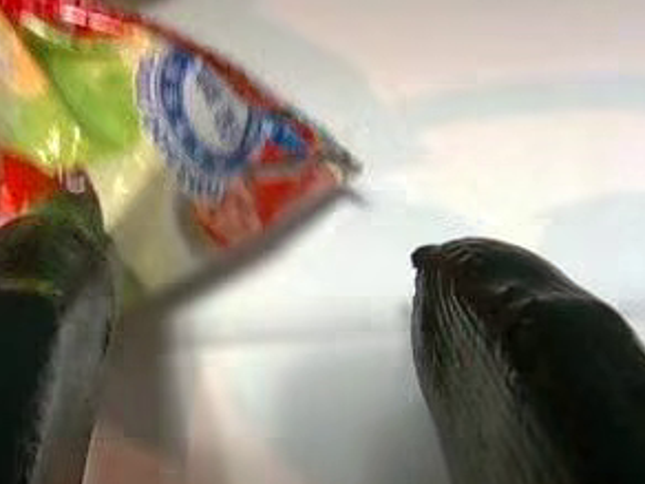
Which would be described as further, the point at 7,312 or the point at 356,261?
the point at 356,261

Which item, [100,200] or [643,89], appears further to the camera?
[643,89]

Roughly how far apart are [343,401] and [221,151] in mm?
35

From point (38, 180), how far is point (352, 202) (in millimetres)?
46

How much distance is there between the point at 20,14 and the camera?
0.109 m

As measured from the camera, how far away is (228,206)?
0.117 metres

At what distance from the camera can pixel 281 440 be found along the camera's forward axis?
11.4 cm

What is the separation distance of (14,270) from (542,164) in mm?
84

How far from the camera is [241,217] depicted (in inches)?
4.67

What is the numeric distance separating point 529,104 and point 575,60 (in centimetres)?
1.4

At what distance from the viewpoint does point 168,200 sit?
113 mm

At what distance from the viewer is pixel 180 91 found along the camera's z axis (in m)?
0.113

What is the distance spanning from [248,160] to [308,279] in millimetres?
19

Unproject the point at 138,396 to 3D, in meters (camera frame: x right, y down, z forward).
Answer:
(-0.024, 0.020, 0.114)

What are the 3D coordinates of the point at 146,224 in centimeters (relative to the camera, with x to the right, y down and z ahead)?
(-2.2, -0.2, 11.3)

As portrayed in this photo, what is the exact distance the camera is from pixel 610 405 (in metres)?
0.070

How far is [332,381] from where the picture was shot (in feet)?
0.387

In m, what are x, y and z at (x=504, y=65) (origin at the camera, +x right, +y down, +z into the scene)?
(0.030, -0.029, 0.151)

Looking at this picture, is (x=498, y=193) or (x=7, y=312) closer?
(x=7, y=312)

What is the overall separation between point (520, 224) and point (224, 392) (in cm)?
5.0

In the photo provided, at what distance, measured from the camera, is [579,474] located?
2.63 inches
